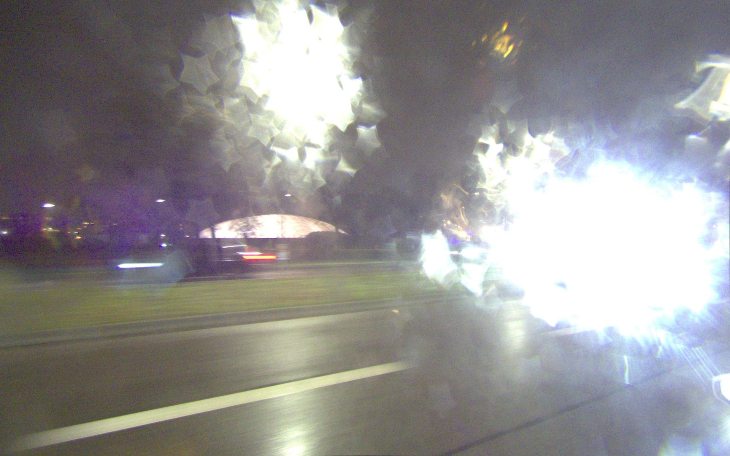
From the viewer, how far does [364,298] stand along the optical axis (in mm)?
7800

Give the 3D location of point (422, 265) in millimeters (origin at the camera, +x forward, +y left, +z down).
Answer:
(13637, -1979, 1233)

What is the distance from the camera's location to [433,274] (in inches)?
469

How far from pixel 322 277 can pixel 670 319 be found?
778 cm

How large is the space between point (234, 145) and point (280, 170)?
3.06m

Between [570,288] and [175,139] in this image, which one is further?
[175,139]

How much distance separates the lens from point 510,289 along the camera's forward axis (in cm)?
975

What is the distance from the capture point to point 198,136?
2007 cm

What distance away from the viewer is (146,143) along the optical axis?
710 inches

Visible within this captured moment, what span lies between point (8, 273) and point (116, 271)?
12.4 ft

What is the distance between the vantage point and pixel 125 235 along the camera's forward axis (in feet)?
184

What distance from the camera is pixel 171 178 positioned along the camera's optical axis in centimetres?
1971

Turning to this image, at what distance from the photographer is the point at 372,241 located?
74.9 m

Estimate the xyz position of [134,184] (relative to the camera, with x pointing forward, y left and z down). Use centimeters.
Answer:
(2139, 1332, -256)

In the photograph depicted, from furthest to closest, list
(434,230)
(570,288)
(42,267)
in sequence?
(434,230) > (42,267) > (570,288)

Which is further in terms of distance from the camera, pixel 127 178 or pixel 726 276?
pixel 127 178

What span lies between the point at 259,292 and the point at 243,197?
14940 mm

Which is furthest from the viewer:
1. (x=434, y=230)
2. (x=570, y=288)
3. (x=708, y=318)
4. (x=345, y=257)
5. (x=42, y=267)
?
(x=434, y=230)

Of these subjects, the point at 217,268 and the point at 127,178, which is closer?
the point at 217,268

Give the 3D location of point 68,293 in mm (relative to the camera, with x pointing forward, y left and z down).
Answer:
(7756, 6208, 1251)

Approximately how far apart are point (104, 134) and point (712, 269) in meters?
28.9

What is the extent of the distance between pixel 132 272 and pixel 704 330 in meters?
19.8

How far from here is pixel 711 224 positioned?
19.1 meters
